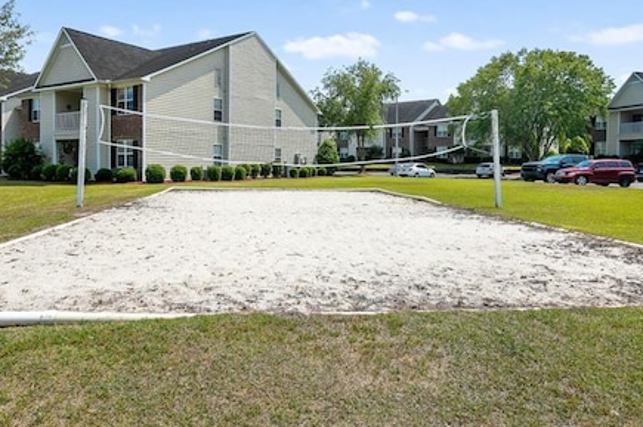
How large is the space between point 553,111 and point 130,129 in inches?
1469

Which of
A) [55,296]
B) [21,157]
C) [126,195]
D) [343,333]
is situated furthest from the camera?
[21,157]

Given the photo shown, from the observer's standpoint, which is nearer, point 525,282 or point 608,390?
point 608,390

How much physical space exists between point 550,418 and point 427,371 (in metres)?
0.78

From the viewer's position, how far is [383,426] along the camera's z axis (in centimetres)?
310

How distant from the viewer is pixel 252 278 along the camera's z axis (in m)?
5.92

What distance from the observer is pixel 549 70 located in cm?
4849

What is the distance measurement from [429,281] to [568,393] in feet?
8.26

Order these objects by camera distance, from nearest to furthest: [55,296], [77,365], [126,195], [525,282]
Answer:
[77,365], [55,296], [525,282], [126,195]

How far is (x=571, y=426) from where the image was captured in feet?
10.4

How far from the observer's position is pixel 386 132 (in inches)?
2745

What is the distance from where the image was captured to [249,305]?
16.1 ft

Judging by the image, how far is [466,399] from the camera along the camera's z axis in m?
3.39

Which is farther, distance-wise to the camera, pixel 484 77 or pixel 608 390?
pixel 484 77

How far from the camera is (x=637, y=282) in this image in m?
6.09

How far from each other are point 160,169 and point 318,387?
80.6 feet

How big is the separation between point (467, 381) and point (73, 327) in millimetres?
3048

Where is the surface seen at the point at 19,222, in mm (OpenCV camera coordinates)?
(-6189, 181, 10133)

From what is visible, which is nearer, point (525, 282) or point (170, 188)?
point (525, 282)

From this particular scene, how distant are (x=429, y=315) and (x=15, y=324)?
350 centimetres

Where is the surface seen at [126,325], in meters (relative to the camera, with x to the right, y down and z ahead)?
(-1.59, 0.91, 4.14)

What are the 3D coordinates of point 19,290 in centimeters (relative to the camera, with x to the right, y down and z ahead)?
(-316, 80, 522)

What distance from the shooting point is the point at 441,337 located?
415 cm
